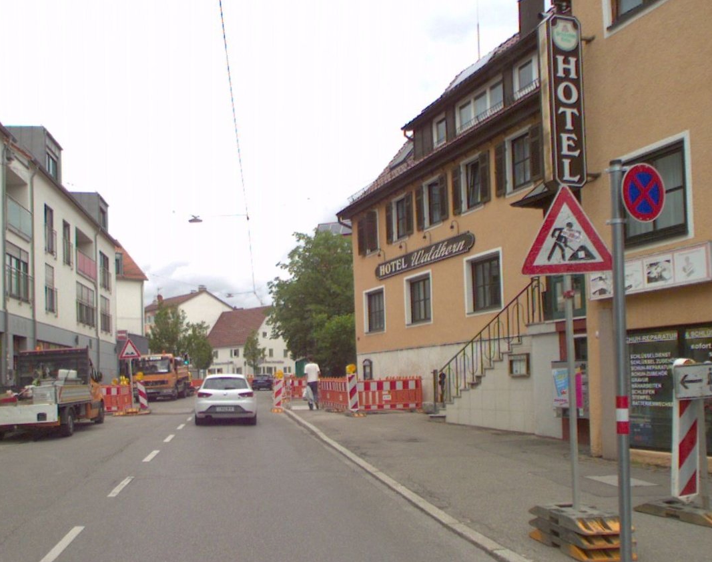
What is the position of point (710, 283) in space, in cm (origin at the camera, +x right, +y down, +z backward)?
(443, 11, -961)

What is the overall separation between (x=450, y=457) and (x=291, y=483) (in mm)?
3296

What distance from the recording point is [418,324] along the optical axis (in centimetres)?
2110

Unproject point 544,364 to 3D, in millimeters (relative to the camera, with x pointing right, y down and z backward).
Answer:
(3469, 1655, -13410)

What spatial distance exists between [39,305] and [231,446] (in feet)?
61.3

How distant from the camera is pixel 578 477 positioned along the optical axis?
8.77m

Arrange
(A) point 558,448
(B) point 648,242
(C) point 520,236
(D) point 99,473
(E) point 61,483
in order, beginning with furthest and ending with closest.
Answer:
(C) point 520,236
(A) point 558,448
(B) point 648,242
(D) point 99,473
(E) point 61,483

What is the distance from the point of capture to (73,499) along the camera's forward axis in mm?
6953

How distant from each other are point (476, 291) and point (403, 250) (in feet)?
13.3

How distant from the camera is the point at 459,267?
1941 centimetres

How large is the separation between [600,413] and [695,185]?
3.45 metres

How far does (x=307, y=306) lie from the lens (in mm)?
35071

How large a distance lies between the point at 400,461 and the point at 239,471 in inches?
101

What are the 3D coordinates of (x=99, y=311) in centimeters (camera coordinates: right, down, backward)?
(-1596, 174, -3793)

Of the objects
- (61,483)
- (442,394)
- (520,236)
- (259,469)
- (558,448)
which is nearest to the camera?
(61,483)

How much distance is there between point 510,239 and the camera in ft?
57.8

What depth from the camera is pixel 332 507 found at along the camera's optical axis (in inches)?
270

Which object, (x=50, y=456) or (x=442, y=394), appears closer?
(x=50, y=456)

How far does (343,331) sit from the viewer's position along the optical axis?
3117 cm

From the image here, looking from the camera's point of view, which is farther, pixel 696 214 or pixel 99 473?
pixel 696 214

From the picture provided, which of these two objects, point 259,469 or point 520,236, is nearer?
point 259,469

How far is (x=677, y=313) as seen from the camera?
9.96 meters

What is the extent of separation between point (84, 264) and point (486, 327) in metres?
24.8
